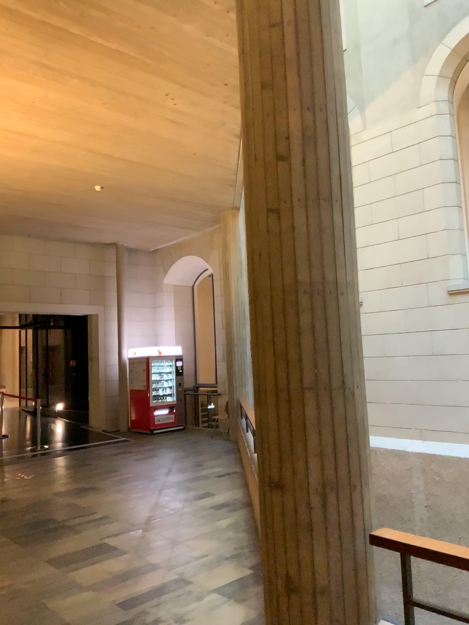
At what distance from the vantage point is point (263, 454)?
7.91ft

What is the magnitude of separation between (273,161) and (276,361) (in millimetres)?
936

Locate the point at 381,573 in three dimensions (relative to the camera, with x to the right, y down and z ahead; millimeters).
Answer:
(709, 1288, 2496)

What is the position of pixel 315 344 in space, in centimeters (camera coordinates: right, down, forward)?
(36, 17, 231)

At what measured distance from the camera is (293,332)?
2.34 meters

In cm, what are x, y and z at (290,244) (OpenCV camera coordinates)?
(26, -28, 237)

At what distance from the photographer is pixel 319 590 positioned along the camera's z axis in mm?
2207

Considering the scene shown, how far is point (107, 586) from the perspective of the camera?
154 inches

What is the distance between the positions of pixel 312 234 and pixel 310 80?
0.74m

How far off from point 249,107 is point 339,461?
5.71ft

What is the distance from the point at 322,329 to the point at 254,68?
1.33 metres

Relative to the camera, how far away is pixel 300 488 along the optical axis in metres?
2.27

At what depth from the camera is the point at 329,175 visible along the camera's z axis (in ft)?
7.91

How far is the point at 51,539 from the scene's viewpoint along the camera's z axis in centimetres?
483

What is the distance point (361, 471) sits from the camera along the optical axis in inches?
90.7

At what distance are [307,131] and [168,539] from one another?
12.7 ft

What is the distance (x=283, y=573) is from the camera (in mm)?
2293
